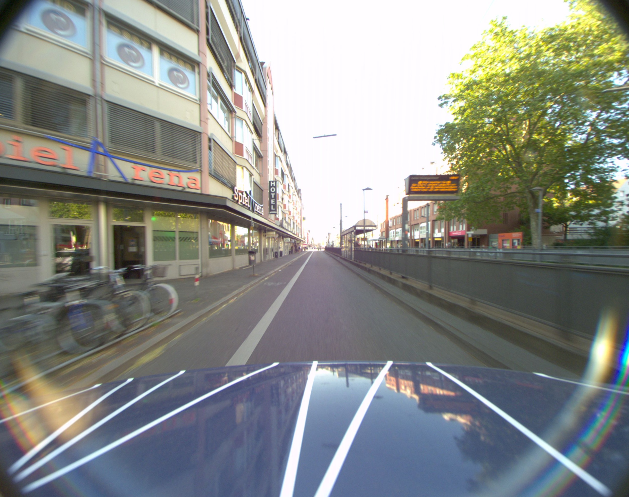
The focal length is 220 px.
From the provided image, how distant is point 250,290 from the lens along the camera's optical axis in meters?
8.45

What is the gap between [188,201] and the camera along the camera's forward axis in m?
8.47

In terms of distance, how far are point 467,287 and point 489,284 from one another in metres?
0.53

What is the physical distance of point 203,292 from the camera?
25.1ft

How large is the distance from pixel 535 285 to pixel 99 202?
11.2 metres

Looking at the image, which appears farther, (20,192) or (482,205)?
(482,205)

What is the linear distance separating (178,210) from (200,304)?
15.0 feet

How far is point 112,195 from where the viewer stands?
7.04 m

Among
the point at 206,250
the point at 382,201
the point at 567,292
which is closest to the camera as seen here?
the point at 567,292

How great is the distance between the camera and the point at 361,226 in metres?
15.9

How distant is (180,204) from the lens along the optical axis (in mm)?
8491

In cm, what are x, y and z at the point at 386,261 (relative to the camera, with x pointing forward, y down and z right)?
(845, 42, 273)

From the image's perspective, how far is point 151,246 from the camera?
8700 millimetres

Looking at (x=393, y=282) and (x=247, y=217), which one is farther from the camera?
(x=247, y=217)

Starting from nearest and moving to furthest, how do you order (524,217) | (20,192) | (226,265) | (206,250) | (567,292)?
(567,292) < (20,192) < (206,250) < (226,265) < (524,217)

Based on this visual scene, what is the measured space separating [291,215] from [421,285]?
3670cm

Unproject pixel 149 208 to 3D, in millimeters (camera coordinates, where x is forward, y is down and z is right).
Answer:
(8015, -1553, -6019)

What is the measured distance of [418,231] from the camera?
163ft

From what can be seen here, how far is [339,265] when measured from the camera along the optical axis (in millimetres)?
18521

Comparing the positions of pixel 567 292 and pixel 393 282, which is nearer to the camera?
pixel 567 292

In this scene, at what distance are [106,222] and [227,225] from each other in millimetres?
5825

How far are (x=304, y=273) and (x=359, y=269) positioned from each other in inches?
131

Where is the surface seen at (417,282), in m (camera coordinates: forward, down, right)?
(5.87, 0.82, 2.72)
